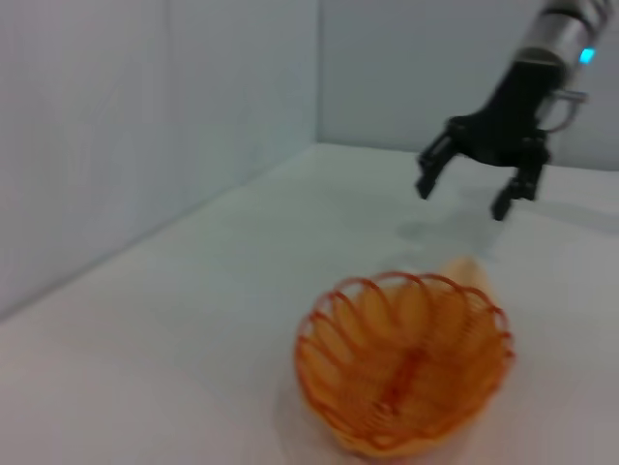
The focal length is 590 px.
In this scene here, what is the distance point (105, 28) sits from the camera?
523 millimetres

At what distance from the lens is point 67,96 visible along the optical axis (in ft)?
1.642

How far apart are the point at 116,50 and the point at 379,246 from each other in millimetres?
317

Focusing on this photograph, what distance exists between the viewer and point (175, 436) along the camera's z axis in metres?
0.365

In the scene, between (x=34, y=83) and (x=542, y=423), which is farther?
(x=34, y=83)

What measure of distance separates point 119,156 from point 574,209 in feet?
1.733

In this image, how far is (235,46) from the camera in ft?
2.326

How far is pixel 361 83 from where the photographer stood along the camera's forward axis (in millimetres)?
918

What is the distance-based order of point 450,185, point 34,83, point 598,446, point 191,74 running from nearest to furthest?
point 598,446 → point 34,83 → point 191,74 → point 450,185

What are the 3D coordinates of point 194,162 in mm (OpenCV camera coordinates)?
(-126, -85, 685)

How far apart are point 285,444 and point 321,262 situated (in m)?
0.247

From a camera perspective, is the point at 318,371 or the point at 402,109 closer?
the point at 318,371

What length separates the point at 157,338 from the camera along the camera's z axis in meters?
0.461

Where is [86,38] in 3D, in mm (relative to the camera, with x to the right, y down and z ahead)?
(-184, -167, 506)

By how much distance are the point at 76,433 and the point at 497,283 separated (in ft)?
1.227

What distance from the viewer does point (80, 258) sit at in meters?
0.553

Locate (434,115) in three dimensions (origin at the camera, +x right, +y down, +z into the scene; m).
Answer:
(0.200, -0.181, 0.898)

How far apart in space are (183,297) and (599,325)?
34.8 centimetres

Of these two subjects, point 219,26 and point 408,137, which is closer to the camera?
point 219,26

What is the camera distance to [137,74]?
570 millimetres

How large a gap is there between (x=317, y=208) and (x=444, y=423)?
417mm

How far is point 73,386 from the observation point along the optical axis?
1.340 ft

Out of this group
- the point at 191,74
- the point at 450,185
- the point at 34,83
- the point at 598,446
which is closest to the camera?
the point at 598,446
